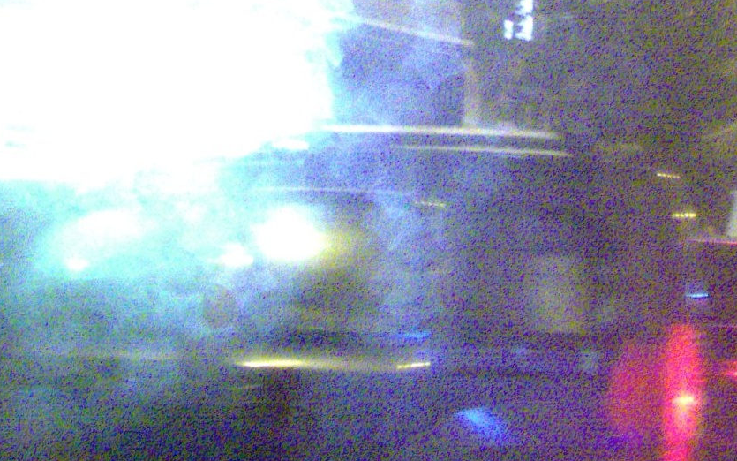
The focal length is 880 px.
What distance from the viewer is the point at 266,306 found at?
3.40 m

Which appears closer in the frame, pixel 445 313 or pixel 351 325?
pixel 445 313

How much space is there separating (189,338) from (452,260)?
1.03 metres

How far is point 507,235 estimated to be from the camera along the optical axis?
3.45 metres

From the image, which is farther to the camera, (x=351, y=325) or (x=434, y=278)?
(x=351, y=325)

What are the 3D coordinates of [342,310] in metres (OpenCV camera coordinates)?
(-0.10, 0.30, 3.40)

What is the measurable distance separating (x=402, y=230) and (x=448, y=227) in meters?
0.36

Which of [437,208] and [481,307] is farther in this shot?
[481,307]

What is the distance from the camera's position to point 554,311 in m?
3.23

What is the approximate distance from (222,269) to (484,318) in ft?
3.32

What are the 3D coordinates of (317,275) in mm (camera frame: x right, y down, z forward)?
(-203, 178, 3523)

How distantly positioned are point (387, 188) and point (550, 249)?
646 millimetres

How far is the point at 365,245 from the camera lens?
336 centimetres

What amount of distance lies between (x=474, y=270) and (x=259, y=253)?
2.60ft

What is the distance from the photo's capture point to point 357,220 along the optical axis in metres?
3.48

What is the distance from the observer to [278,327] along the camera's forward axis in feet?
10.9

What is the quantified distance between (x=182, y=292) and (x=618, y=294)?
5.35 feet

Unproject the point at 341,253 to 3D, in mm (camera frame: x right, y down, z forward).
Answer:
(-101, 86, 3339)

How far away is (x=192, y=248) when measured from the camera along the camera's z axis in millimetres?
3421

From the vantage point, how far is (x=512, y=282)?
338cm

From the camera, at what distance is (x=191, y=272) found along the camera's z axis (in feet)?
11.0
